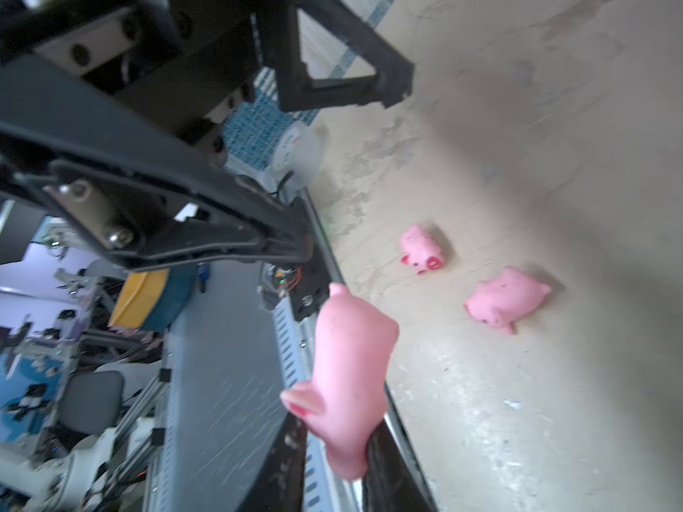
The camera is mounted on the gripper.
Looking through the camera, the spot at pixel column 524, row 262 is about 21.3 centimetres away.
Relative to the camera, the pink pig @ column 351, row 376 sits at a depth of 7.7 centimetres.
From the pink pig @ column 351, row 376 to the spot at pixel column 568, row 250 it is 19.3 centimetres.
